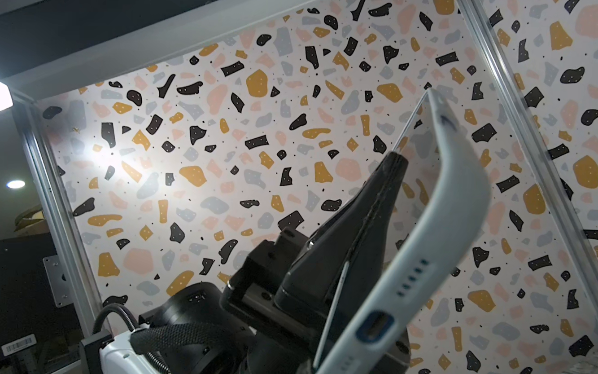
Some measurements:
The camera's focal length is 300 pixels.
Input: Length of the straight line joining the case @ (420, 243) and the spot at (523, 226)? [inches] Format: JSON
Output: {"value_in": 30.7}
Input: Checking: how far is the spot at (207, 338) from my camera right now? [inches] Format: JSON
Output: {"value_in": 7.8}
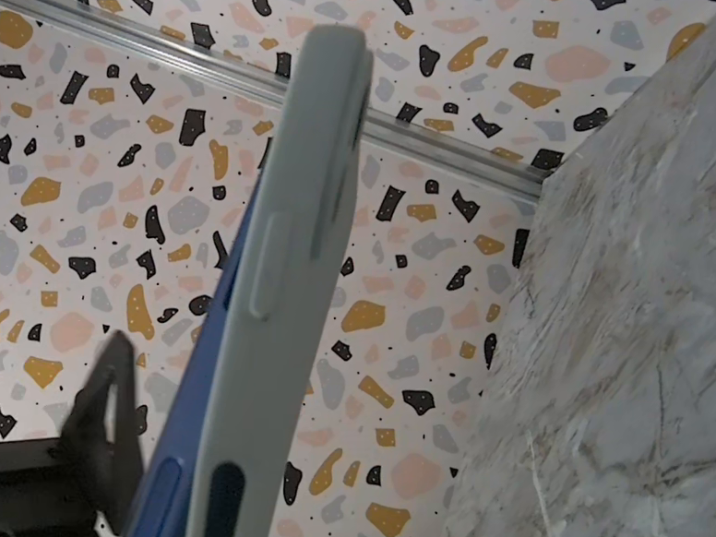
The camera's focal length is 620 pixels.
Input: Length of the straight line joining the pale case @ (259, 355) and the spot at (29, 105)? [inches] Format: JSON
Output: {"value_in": 38.0}
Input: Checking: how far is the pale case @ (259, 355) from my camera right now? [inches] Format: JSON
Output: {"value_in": 3.3}
